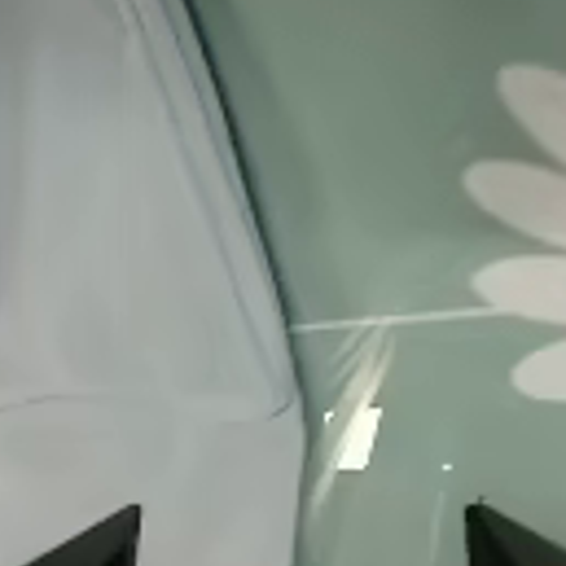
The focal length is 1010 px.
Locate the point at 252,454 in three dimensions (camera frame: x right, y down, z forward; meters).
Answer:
(-0.008, 0.043, 0.252)

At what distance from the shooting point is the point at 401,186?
19.6 cm

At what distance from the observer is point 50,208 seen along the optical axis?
0.25 meters

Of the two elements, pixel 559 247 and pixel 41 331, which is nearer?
pixel 559 247

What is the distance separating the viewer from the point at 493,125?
0.18 meters

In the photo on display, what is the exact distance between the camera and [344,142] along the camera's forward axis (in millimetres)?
198

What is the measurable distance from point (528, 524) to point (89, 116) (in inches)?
5.22

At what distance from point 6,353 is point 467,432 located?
0.456ft

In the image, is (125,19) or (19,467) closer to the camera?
(125,19)

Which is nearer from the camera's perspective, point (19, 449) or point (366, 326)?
point (366, 326)

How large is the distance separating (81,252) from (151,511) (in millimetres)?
82

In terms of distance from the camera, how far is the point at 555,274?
186 mm

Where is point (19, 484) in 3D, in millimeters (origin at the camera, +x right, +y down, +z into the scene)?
(-83, 63, 314)

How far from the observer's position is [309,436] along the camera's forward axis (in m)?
0.24

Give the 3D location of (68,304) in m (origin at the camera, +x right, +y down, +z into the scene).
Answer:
(-0.056, 0.006, 0.263)

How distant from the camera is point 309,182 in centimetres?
20.7

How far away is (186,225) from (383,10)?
71mm

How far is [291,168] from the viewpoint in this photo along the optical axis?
0.680 ft

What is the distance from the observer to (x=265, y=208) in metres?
0.21

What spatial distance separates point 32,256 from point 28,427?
0.205 feet

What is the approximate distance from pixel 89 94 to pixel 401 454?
0.11m
